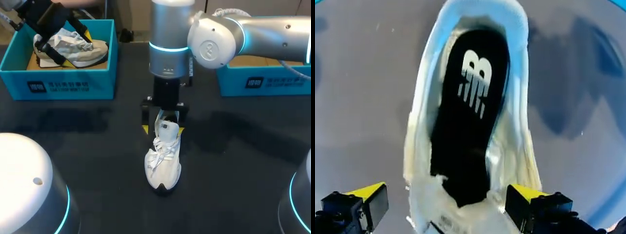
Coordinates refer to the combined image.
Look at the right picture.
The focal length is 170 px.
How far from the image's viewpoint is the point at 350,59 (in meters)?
0.164

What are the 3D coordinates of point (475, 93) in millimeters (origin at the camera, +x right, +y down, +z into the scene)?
(4, -21, 149)

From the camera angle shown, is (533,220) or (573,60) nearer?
(533,220)

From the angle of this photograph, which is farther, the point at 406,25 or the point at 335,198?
the point at 406,25

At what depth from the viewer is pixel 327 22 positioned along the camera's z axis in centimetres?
14.3

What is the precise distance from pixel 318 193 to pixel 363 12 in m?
0.358

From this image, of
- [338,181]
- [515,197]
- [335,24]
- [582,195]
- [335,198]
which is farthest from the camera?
[582,195]

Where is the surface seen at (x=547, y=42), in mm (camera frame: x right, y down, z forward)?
(102, -94, 182)

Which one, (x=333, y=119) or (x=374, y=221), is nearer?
(x=374, y=221)

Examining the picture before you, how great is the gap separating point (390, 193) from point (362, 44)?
0.729ft

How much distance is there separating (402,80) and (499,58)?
0.113m

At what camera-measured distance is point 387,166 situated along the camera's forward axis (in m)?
0.207

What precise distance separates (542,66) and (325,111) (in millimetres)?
307

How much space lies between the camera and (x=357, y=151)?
0.197 m

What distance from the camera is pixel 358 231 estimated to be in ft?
0.175

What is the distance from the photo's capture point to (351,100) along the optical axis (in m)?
0.178

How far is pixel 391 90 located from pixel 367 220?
15.1 centimetres

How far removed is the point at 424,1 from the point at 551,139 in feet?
0.793

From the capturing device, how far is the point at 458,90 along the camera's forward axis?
152mm

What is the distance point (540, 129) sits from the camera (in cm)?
21.1

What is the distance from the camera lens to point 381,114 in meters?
0.188

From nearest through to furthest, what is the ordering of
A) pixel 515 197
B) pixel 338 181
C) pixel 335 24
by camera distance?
1. pixel 515 197
2. pixel 335 24
3. pixel 338 181

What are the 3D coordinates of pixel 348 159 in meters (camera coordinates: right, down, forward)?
(-0.185, 0.065, 0.199)
